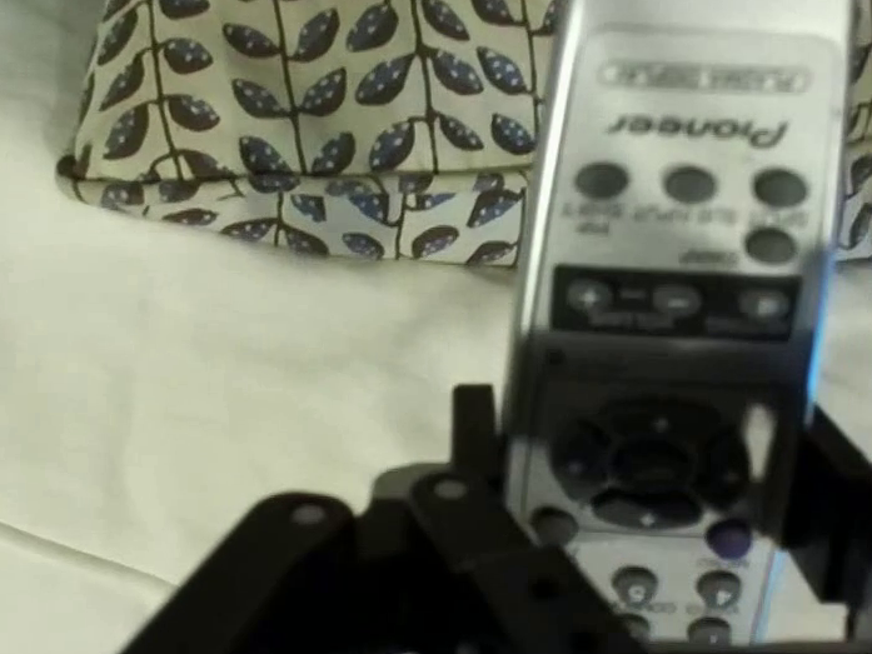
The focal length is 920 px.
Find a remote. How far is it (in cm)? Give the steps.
Location: (689, 156)
Endpoints: (527, 238), (827, 277)
Apparent span = sqrt((827 - 527)**2 + (277 - 238)**2) = 303 px
Actual span ~ 4.4 cm
Distance = focal length * actual span / apparent span = 920 * 4.4 / 303 = 13.4 cm
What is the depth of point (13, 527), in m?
0.33
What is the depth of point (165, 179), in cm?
29.4
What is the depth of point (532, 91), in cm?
31.7
